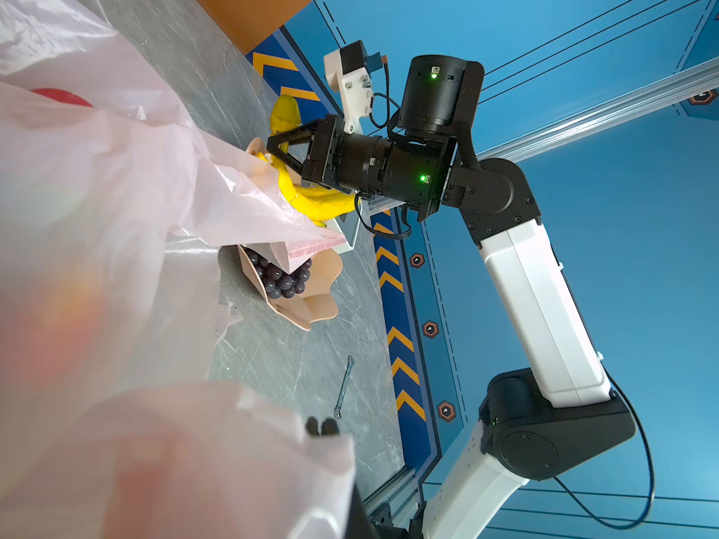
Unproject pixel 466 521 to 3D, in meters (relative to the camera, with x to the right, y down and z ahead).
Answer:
(0.134, 0.302, 0.411)

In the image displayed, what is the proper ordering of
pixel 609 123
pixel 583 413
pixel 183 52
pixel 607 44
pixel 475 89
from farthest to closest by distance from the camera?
pixel 609 123, pixel 607 44, pixel 183 52, pixel 583 413, pixel 475 89

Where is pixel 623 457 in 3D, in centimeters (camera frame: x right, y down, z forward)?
(50.1, 34.0, 65.6)

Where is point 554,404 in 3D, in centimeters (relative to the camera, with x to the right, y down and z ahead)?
(19.8, 13.0, 34.1)

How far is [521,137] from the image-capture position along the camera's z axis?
0.86m

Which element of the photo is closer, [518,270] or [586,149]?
[518,270]

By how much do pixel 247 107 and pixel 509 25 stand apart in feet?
1.64

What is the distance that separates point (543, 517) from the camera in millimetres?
675

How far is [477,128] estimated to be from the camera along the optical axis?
81.3 cm

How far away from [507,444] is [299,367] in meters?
0.27

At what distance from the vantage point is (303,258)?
1.178ft

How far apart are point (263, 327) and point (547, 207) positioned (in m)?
0.78

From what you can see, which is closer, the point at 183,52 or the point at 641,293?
the point at 183,52

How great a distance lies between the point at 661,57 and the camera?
702 mm

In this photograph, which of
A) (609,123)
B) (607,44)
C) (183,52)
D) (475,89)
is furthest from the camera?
(609,123)

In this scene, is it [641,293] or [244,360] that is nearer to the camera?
[244,360]

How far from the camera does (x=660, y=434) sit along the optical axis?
646mm

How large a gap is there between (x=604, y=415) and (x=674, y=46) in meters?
0.77

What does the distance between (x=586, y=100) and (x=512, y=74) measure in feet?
0.76

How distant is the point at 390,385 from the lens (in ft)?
2.57

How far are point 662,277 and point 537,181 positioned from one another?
32.1 centimetres

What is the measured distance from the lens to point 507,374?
0.41 metres

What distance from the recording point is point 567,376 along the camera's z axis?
0.33 metres
